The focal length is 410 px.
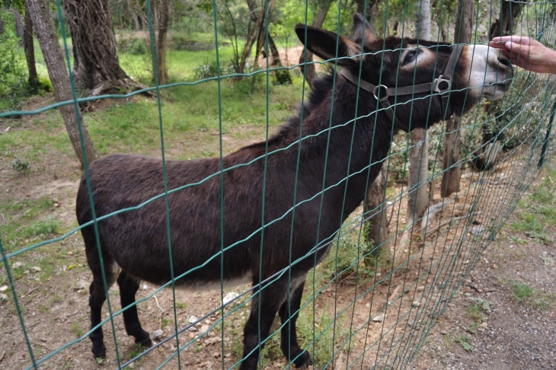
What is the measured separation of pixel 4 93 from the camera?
32.1 ft

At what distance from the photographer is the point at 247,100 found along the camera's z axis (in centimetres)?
1163

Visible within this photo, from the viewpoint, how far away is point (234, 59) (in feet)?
46.0

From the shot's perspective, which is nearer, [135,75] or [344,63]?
[344,63]

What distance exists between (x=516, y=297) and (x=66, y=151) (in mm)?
7327

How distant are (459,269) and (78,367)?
3.56 m

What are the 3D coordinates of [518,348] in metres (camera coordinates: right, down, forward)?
(1.89, 1.28, 3.20)

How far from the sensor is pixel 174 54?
20266 mm

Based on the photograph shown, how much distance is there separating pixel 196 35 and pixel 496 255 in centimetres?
2349

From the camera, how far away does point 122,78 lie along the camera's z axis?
10484mm

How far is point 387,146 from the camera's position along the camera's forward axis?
2.70m

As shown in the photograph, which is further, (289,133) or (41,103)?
(41,103)

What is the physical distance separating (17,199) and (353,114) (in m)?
5.57

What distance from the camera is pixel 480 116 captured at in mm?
6547

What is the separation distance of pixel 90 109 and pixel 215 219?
7803 millimetres

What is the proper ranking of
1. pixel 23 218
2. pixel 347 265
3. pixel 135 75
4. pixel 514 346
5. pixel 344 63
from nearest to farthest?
1. pixel 344 63
2. pixel 514 346
3. pixel 347 265
4. pixel 23 218
5. pixel 135 75

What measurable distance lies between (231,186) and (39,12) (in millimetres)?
4891

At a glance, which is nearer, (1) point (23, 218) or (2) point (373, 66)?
(2) point (373, 66)

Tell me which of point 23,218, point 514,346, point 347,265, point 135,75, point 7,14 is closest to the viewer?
point 514,346

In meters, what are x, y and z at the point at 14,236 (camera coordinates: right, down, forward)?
(-3.24, 0.63, 4.99)

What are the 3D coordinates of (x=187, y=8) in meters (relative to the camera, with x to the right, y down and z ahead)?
(-3.35, -6.55, 15.10)

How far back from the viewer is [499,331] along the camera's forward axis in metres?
3.34

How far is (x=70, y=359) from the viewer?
338cm
